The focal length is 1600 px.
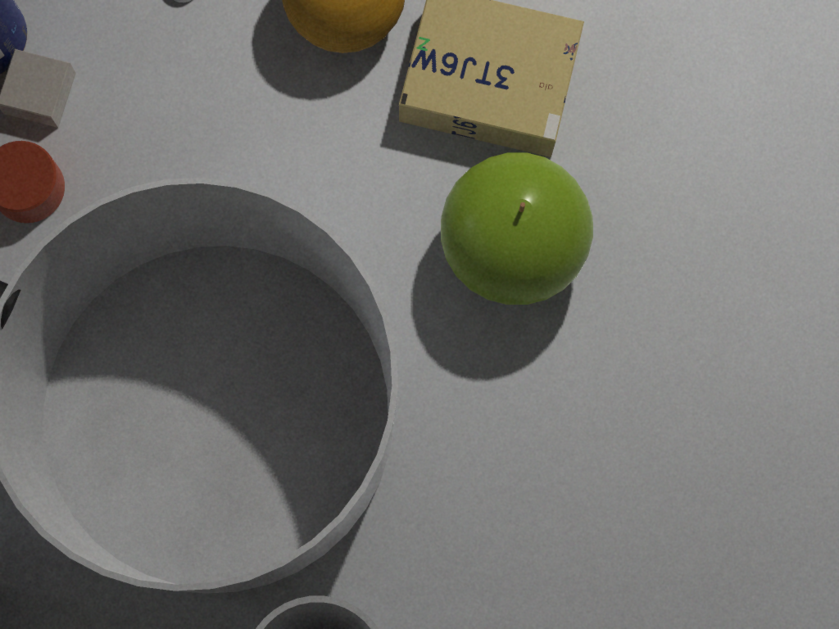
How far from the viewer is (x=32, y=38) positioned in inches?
36.19

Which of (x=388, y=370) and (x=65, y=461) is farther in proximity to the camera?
(x=65, y=461)

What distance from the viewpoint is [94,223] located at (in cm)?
79.6

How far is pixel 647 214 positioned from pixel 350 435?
20.9 centimetres

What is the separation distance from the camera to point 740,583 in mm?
858

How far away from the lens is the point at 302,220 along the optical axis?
0.790 meters

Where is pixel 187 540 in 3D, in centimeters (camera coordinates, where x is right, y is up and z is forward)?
(-12.5, -12.1, 85.7)

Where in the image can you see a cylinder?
(29,182)

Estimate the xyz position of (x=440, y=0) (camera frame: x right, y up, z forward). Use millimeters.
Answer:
(12, 176, 894)

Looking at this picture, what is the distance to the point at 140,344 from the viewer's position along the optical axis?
0.879 m

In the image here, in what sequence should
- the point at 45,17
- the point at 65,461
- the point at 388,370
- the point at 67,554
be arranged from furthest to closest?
the point at 45,17
the point at 65,461
the point at 388,370
the point at 67,554

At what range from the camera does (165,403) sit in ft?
2.860

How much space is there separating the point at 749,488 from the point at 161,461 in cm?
31.9

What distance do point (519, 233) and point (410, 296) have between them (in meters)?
0.094

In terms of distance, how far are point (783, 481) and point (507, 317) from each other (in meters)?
0.175

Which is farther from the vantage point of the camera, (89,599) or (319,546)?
(89,599)

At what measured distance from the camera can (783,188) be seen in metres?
0.904

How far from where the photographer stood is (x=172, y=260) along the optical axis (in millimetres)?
888

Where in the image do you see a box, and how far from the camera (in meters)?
[491,73], 0.885 meters
